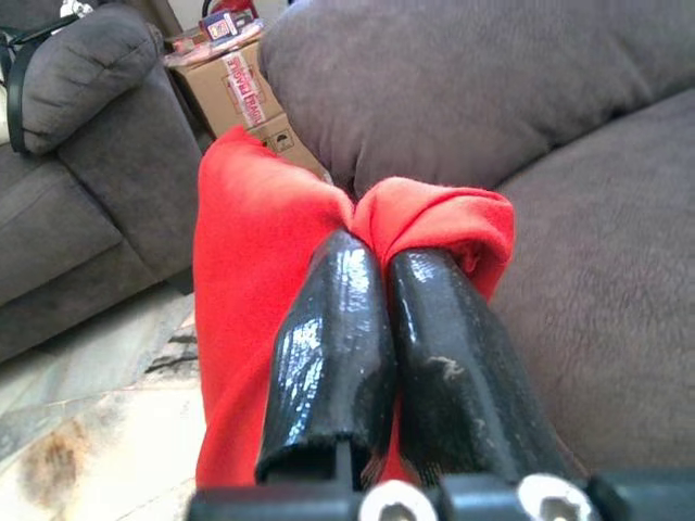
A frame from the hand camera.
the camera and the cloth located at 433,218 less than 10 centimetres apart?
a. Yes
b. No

a.

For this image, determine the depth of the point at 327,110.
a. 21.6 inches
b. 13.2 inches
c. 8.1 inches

b.

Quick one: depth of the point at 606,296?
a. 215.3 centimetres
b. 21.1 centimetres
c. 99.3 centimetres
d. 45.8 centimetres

b.

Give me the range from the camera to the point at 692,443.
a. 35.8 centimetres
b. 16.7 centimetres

b.

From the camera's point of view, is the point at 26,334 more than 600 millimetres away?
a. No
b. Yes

b.

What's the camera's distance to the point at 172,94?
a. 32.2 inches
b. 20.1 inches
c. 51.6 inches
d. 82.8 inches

a.

